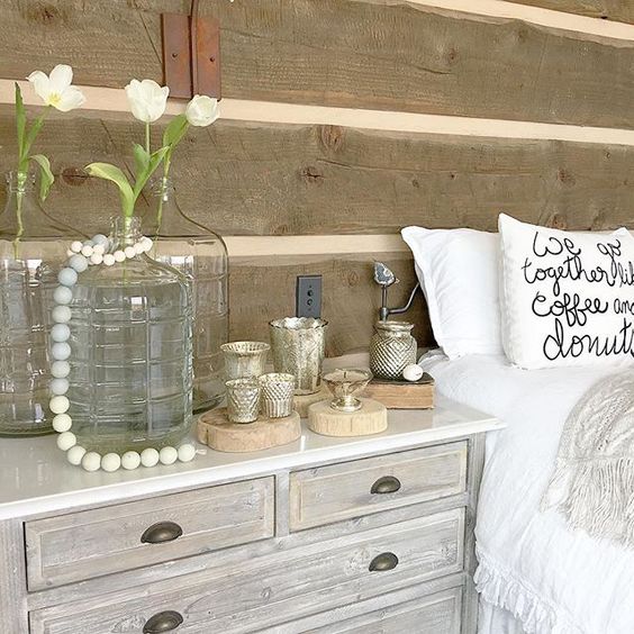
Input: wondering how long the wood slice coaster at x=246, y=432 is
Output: 0.2 metres
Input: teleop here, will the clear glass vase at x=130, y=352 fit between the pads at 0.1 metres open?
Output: No
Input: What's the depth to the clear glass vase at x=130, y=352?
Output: 2.3 metres
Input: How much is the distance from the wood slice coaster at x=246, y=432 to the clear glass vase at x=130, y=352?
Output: 0.3 metres
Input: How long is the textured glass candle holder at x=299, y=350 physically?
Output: 0.2 metres
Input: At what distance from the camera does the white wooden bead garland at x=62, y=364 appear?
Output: 2.3 metres
